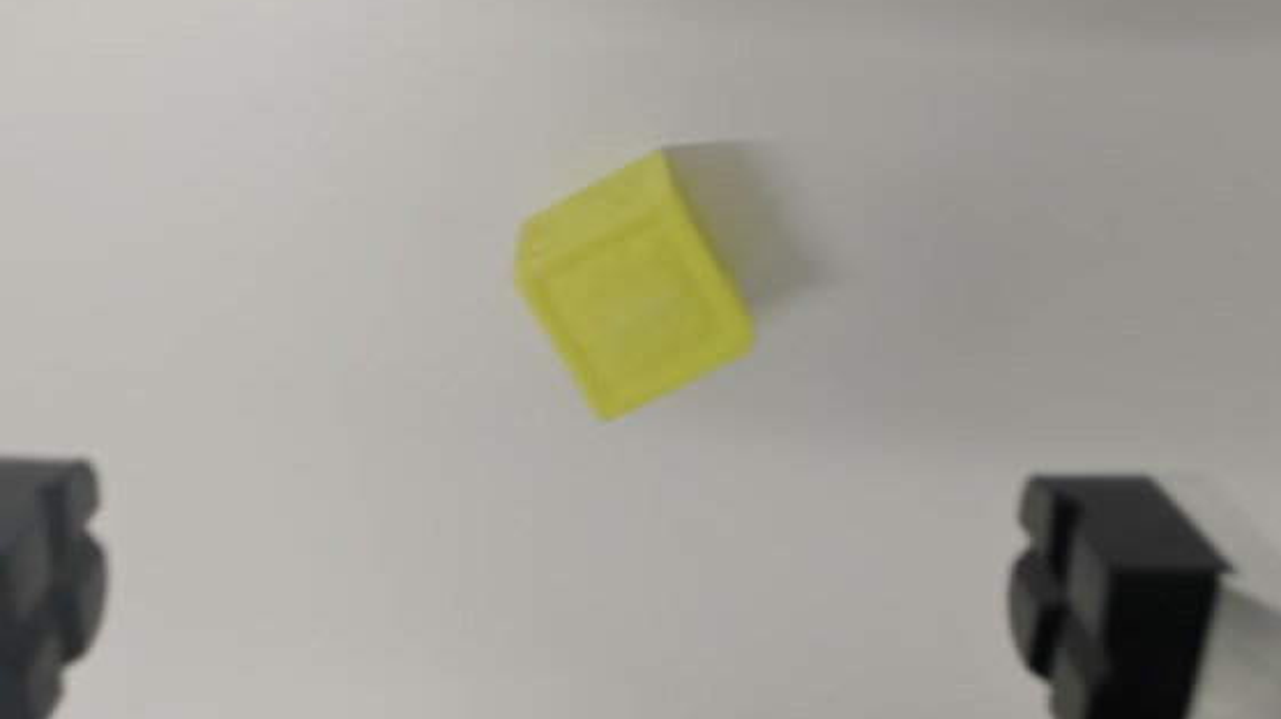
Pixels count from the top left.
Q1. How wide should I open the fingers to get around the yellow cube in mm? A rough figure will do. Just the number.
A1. 53

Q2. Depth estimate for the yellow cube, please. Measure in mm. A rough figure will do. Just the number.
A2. 336

